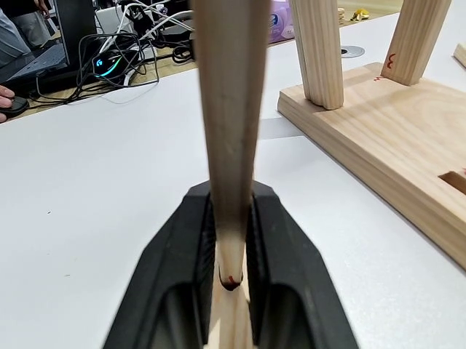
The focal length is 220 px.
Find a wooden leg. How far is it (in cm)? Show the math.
Location: (421, 18)
Endpoints: (394, 30), (434, 45)
Apparent size = √((434 − 394)² + (45 − 30)²) = 43 px
Actual size ≈ 3.8 cm
Distance from the camera = focal length × actual size ÷ apparent size = 220 × 3.8 ÷ 43 = 19.4 cm
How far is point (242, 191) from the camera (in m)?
0.066
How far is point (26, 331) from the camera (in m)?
0.119
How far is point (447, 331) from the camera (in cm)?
9.7
